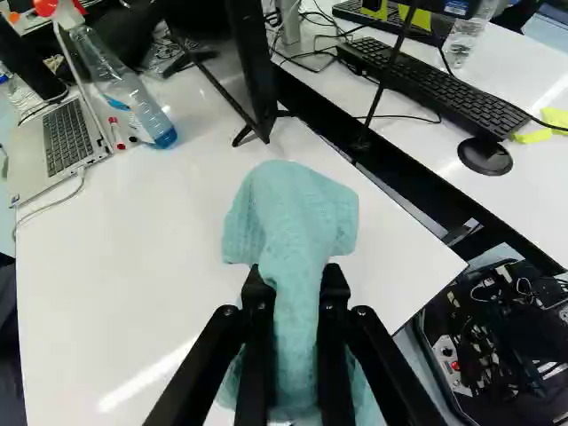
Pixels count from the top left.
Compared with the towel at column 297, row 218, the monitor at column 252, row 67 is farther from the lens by 15.1 centimeters.
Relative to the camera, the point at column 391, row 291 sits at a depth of 28.5 centimeters.
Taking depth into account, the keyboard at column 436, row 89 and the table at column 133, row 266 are 64.5 centimeters apart.
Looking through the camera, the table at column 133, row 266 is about 33.4 centimeters away.
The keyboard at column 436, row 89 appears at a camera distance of 42.1 centimeters.
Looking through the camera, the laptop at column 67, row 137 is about 48.8 centimeters away.
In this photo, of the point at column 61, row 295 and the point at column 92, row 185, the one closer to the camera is the point at column 61, row 295.
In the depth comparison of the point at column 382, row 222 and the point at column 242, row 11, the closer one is the point at column 242, row 11.
